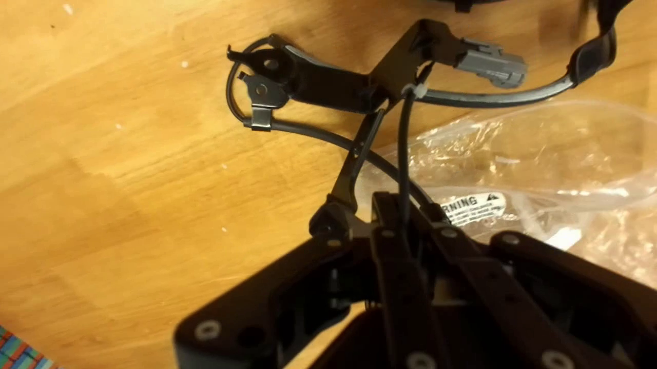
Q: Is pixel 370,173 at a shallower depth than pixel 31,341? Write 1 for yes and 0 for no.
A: 1
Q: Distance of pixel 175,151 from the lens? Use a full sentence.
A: Pixel 175,151 lies at roughly 328 millimetres from the camera.
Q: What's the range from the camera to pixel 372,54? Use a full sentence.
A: The distance between the lens and pixel 372,54 is 272 millimetres.
